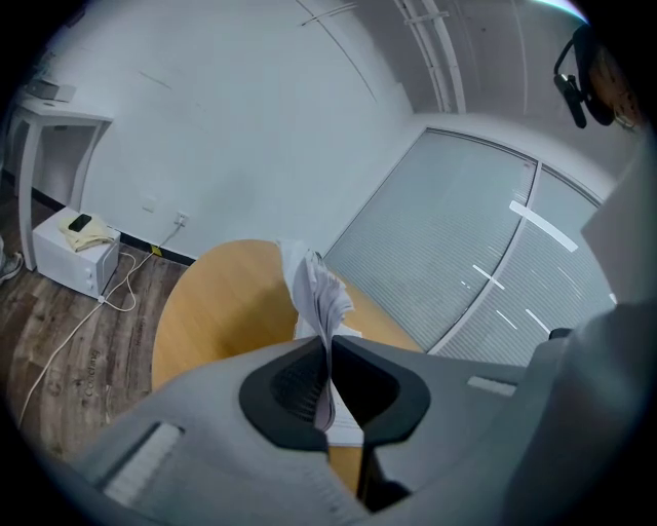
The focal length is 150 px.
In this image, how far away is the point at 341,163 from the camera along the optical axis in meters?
1.24

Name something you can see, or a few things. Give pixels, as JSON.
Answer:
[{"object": "sheets", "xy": [316, 292]}]

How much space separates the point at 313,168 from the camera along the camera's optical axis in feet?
3.80

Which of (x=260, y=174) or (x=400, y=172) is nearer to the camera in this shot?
(x=260, y=174)

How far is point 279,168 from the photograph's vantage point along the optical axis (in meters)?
1.03

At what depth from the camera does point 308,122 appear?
36.44 inches

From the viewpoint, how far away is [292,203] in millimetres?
1240

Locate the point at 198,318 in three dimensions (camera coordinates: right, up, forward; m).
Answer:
(-0.146, -0.066, 0.141)

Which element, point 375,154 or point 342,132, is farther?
point 375,154

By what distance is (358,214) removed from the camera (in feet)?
4.43

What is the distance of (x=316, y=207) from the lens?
4.508 ft

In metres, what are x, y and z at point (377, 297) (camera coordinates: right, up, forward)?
(0.349, -0.250, 1.028)

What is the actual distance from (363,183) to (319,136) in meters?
0.60

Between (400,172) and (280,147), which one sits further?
(400,172)

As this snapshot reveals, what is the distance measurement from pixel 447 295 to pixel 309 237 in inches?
48.80

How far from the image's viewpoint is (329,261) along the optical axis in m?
1.38

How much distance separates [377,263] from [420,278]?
323mm

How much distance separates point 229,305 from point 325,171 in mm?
1329
